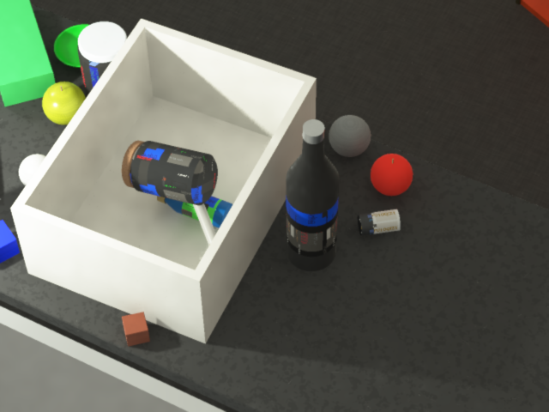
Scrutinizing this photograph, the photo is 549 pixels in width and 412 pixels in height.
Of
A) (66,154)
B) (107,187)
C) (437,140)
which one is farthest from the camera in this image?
(437,140)

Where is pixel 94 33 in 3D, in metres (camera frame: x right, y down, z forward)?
(-0.285, -0.273, 2.330)

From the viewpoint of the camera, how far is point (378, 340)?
2157 millimetres

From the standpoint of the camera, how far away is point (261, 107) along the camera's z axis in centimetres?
232.3

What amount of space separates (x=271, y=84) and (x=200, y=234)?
0.256 meters

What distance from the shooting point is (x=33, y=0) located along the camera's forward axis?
3.389m

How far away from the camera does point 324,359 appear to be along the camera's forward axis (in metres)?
2.139

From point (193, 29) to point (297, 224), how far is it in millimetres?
1286

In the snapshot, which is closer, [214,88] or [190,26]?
[214,88]

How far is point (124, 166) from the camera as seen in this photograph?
7.264 ft

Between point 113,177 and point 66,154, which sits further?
point 113,177

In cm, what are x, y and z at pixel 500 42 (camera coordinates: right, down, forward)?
(50.8, -36.7, 330.0)

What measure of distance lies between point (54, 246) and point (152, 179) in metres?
0.181

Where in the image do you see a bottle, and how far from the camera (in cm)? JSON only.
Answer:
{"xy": [312, 203], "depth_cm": 208.5}

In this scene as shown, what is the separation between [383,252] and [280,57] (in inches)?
44.15

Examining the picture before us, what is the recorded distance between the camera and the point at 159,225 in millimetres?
2276

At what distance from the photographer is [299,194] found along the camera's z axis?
2.078 meters

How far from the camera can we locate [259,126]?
236.4cm

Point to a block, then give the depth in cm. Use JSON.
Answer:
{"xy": [135, 329], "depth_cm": 213.3}
